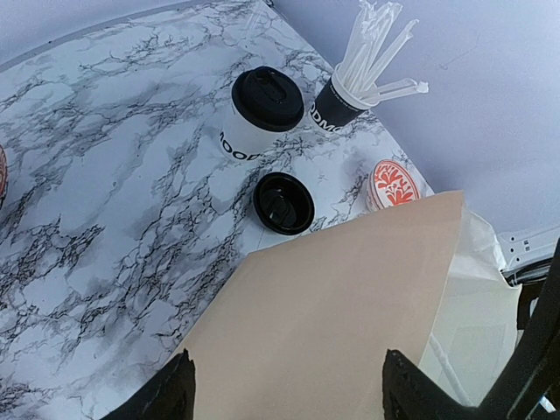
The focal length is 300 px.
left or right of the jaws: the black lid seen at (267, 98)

left

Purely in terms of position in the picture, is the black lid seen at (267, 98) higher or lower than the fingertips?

higher

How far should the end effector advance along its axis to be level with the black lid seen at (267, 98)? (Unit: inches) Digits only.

10.6

